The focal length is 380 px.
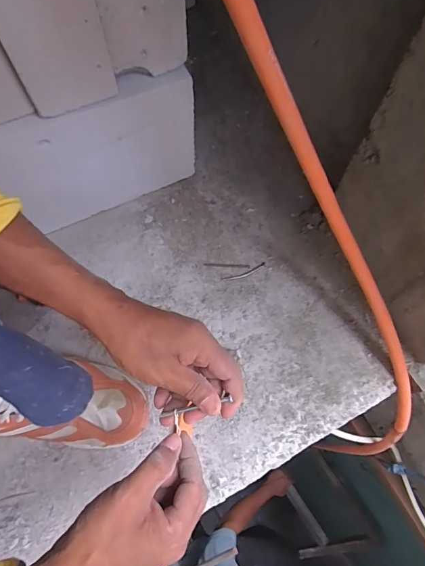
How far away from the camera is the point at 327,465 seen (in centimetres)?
132.5

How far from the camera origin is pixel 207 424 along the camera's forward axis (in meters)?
0.525

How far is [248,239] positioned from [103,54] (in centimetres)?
33.0

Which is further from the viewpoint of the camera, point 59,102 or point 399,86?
point 59,102

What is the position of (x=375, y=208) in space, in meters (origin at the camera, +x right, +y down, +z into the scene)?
(0.222, -0.101, 0.506)

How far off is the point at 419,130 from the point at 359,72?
0.158 meters

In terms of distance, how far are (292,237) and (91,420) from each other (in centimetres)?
41.2

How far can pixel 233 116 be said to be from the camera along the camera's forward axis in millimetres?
726

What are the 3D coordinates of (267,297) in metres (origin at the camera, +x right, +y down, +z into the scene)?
(0.089, 0.023, 0.598)

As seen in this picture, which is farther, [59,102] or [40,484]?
[40,484]

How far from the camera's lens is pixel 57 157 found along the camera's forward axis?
50.8cm

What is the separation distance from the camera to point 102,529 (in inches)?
11.01

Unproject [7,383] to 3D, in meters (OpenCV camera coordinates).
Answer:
(-0.149, 0.073, 0.278)

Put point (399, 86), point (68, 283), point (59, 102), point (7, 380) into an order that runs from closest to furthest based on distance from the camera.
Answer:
point (7, 380), point (68, 283), point (399, 86), point (59, 102)

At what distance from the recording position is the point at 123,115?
49.7 cm

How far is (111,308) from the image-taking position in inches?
12.68

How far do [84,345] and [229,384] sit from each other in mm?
301

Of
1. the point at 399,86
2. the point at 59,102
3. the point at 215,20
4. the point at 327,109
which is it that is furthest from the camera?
the point at 215,20

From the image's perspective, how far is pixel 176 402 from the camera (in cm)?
36.8

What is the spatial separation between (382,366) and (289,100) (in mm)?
423

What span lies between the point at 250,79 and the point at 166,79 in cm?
34.2

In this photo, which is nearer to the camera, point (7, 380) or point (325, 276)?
point (7, 380)

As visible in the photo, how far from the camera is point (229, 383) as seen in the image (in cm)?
34.0
